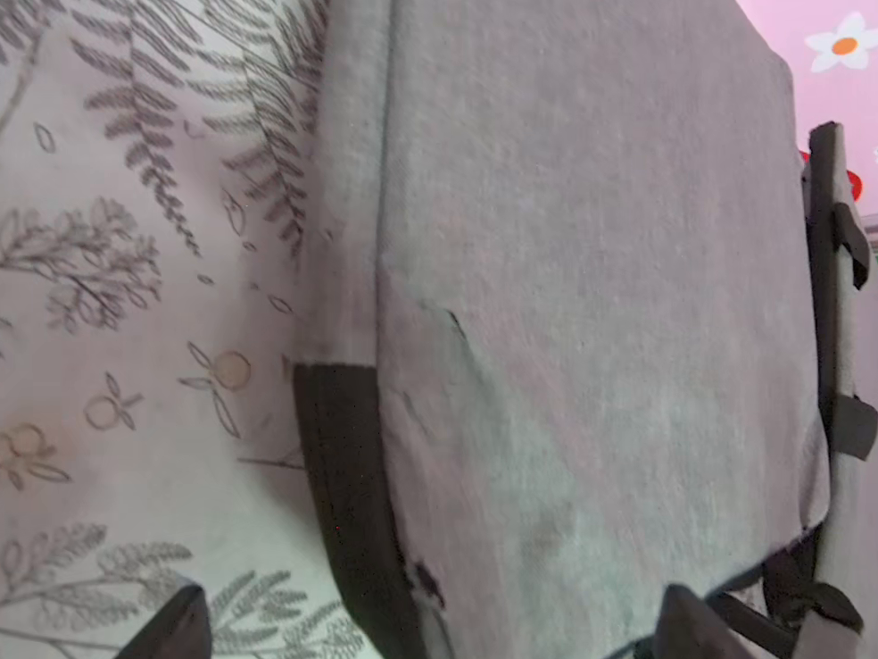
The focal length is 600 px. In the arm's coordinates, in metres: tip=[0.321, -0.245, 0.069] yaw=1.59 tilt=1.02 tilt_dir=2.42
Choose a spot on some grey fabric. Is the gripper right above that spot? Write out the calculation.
Grey fabric: at (589, 287)
Where the gripper would land: (327, 572)
Offset right in the picture ≈ 0.086 m
Offset up in the picture ≈ 0.062 m
Picture right, in the arm's axes = (cos(yaw), sin(yaw)) = (cos(1.59), sin(1.59)) = (-0.019, 1.000)
Picture up, in the arm's axes = (-sin(yaw), cos(yaw)) = (-1.000, -0.019)
Move = offset right · picture right + offset up · picture up = 0.086 · (-0.019, 1.000) + 0.062 · (-1.000, -0.019) = (-0.064, 0.085) m
Goal = tip + move = (0.321, -0.245) + (-0.064, 0.085) = (0.257, -0.160) m
Distance to move = √((-0.064)² + 0.085²) = 0.106 m
Lined up (within 0.02 m)? 0.106 ≥ 0.02, so no
